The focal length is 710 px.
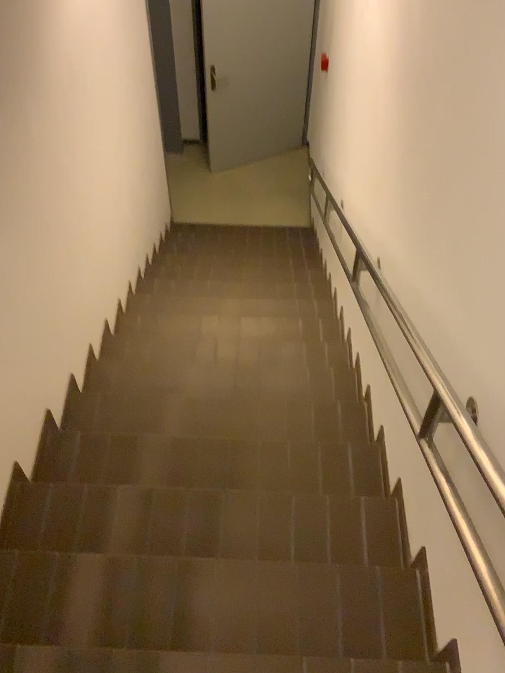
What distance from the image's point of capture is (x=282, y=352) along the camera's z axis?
337 centimetres

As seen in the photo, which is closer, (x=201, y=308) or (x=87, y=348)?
(x=87, y=348)

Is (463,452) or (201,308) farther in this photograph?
(201,308)

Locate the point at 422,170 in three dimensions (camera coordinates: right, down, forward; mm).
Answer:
(477, -464, 1987)

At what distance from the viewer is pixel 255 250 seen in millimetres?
4969

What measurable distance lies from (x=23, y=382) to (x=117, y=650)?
0.93 m

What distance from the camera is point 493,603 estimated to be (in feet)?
3.55

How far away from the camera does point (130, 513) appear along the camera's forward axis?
217cm

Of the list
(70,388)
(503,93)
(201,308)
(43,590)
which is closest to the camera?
(503,93)

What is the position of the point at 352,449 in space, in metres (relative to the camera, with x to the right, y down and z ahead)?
(0.36, 0.41, 2.58)

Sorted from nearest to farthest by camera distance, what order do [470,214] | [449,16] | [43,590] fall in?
[470,214] → [449,16] → [43,590]

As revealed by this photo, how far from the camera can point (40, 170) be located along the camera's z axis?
2.34 m

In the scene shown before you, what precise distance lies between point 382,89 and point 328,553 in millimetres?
1734

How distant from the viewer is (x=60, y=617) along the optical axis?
178cm

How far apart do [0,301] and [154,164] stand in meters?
2.87

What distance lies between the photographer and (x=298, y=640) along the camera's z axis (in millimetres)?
1779

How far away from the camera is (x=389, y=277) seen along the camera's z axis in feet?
8.13

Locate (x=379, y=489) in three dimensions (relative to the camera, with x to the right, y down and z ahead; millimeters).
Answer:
(418, 505, 2355)

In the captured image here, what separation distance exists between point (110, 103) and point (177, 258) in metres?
1.54

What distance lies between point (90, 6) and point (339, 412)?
6.50ft

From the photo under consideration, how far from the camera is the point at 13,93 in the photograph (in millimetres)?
2068

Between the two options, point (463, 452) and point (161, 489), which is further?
point (161, 489)

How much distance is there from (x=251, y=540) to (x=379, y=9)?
83.0 inches
